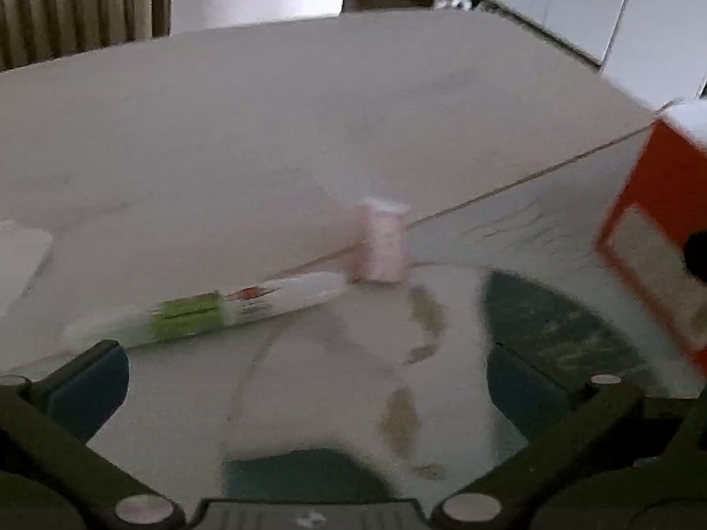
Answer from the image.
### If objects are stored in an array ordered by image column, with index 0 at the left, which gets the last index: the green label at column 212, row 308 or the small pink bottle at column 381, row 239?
The small pink bottle

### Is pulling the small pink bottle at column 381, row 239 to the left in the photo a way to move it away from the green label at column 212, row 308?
No

